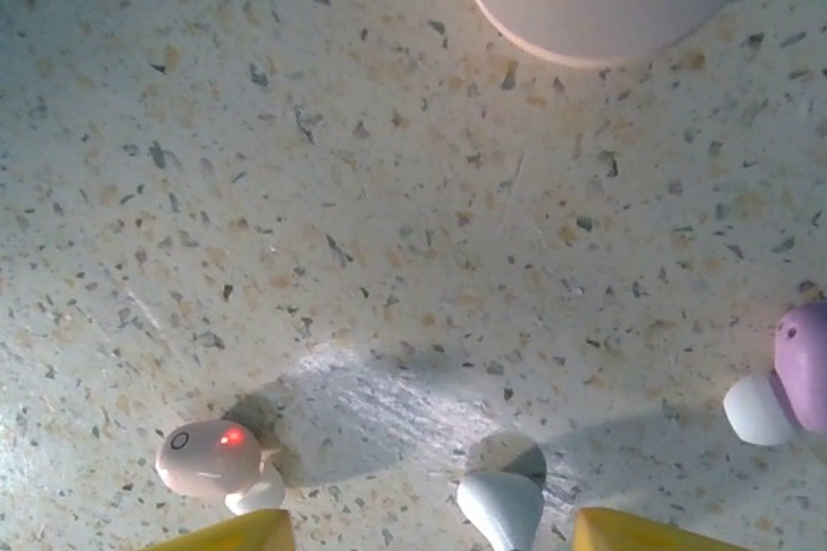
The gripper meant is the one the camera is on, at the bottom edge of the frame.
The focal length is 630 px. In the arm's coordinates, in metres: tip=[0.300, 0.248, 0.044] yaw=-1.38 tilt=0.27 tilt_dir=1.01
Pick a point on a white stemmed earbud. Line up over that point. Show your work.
White stemmed earbud: at (501, 502)
Spot straight below the gripper: (465, 437)
Error right in the image ≈ 0.008 m
Error up in the image ≈ -0.012 m
Image right, in the arm's axes = (cos(yaw), sin(yaw)) = (cos(-1.38), sin(-1.38)) = (0.190, -0.982)
Image up, in the arm's axes = (-sin(yaw), cos(yaw)) = (0.982, 0.190)
Move = error right * image right + error up * image up = 0.008 * (0.190, -0.982) + (-0.012) * (0.982, 0.190) = (-0.010, -0.010) m
Goal = tip + move = (0.300, 0.248) + (-0.010, -0.010) = (0.290, 0.238) m
Distance to move = sqrt((-0.010)^2 + (-0.010)^2) = 0.014 m
Already lined up (within 0.02 m)? 0.014 < 0.02, so yes
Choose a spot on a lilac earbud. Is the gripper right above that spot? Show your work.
Lilac earbud: at (826, 389)
Spot straight below the gripper: (465, 437)
Error right in the image ≈ 0.058 m
Error up in the image ≈ 0.020 m
Image right, in the arm's axes = (cos(yaw), sin(yaw)) = (cos(-1.38), sin(-1.38)) = (0.190, -0.982)
Image up, in the arm's axes = (-sin(yaw), cos(yaw)) = (0.982, 0.190)
Move = error right * image right + error up * image up = 0.058 * (0.190, -0.982) + 0.020 * (0.982, 0.190) = (0.031, -0.053) m
Goal = tip + move = (0.300, 0.248) + (0.031, -0.053) = (0.331, 0.195) m
Distance to move = sqrt(0.031^2 + (-0.053)^2) = 0.061 m
Lined up (within 0.02 m)? 0.061 >= 0.02, so no
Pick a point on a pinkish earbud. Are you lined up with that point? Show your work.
Pinkish earbud: at (207, 461)
Spot straight below the gripper: (465, 437)
Error right in the image ≈ -0.050 m
Error up in the image ≈ -0.004 m
Image right, in the arm's axes = (cos(yaw), sin(yaw)) = (cos(-1.38), sin(-1.38)) = (0.190, -0.982)
Image up, in the arm's axes = (-sin(yaw), cos(yaw)) = (0.982, 0.190)
Move = error right * image right + error up * image up = -0.050 * (0.190, -0.982) + (-0.004) * (0.982, 0.190) = (-0.013, 0.048) m
Goal = tip + move = (0.300, 0.248) + (-0.013, 0.048) = (0.287, 0.296) m
Distance to move = sqrt((-0.013)^2 + 0.048^2) = 0.050 m
Lined up (within 0.02 m)? 0.050 >= 0.02, so no
